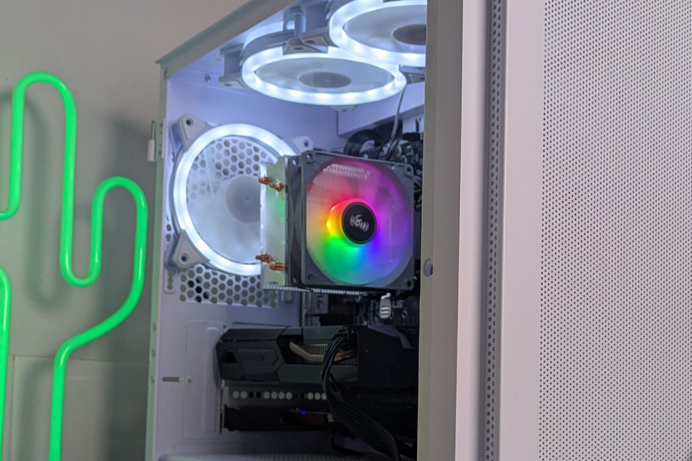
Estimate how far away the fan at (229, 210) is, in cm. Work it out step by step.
Endpoints: (236, 123), (215, 303)
Physical size ≈ 14.7 cm
Size in pixels = √((236 - 215)² + (303 - 123)²) = 181 px
Focal length ≈ 970 px
Distance = focal length · physical size / size in pixels = 970 · 14.7 / 181 = 78.8 cm
